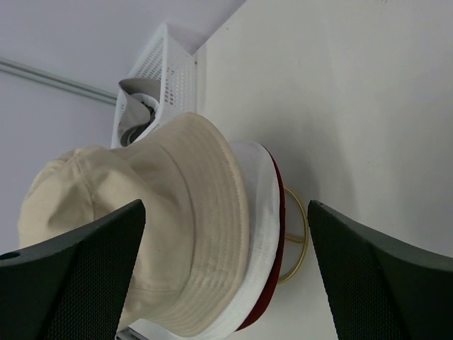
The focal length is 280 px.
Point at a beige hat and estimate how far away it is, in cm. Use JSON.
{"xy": [181, 169], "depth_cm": 23.5}
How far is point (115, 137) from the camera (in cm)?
82.0
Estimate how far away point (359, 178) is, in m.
0.311
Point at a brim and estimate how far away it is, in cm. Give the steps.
Location: (202, 155)
Edge pixels: (179, 115), (209, 326)
Size in pixels = √((209 − 179)² + (326 − 115)²) = 213 px
True size ≈ 20.2 cm
Distance from the camera = focal length × true size / size in pixels = 280 × 20.2 / 213 = 26.6 cm
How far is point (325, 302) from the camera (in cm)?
31.6
